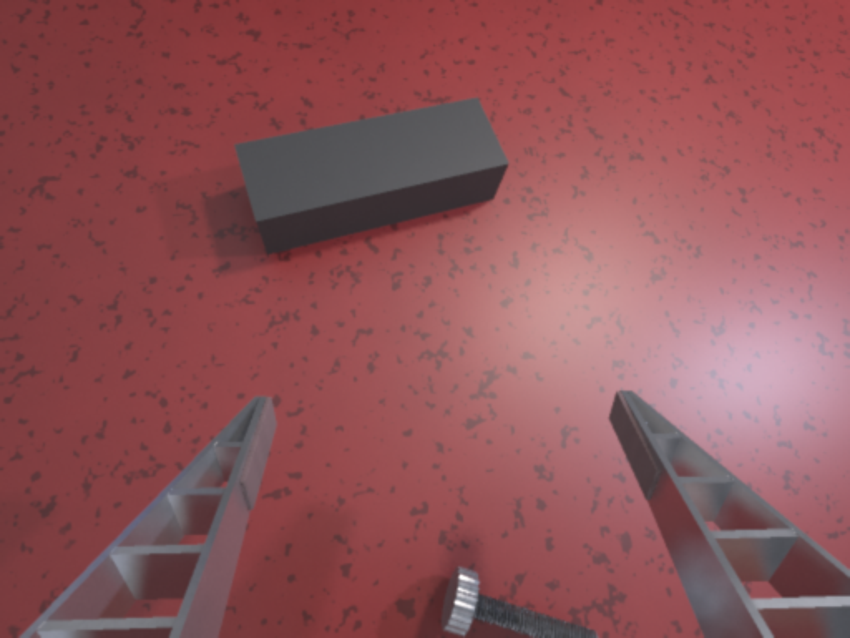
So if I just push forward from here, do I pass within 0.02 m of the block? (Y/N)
N
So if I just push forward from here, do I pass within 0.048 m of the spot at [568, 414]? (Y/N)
N
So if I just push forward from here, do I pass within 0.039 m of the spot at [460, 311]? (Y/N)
Y
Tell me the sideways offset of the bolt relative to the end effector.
Estimate: 0.017 m to the right.
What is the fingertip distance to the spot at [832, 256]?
0.228 m.
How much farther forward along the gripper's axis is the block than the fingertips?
0.098 m.
